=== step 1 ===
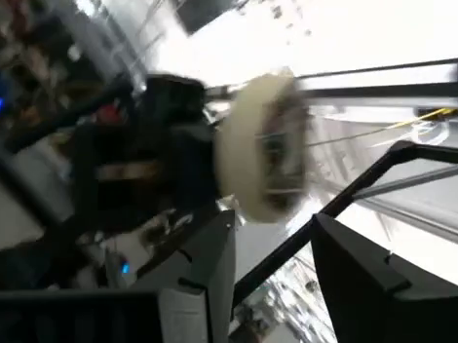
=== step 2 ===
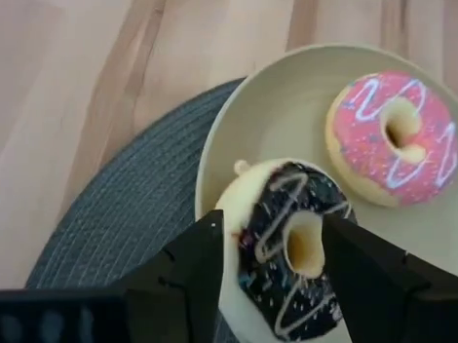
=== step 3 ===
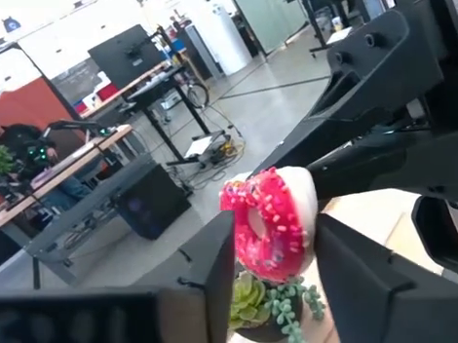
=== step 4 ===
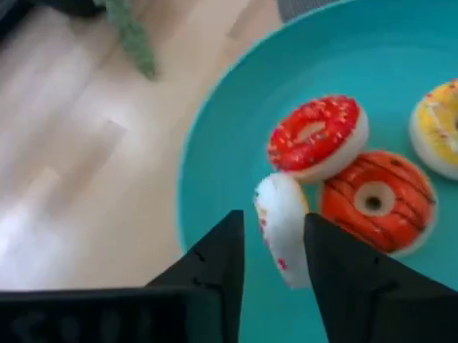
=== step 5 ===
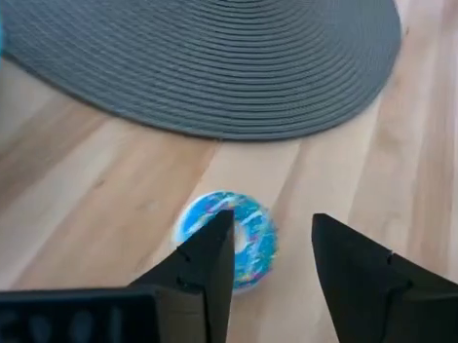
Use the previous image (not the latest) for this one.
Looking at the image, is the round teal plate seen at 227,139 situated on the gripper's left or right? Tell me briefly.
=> From what I can see, left.
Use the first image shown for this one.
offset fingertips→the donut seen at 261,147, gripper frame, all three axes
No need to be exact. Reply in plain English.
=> 0 inches to the left, 1 inch up and 2 inches forward from the fingertips.
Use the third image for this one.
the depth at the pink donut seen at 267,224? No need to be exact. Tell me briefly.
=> 4 inches or so.
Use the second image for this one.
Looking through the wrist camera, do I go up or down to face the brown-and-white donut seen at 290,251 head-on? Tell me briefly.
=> Shift down.
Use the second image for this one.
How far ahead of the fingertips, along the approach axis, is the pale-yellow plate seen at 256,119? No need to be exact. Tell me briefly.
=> Approximately 3 inches.
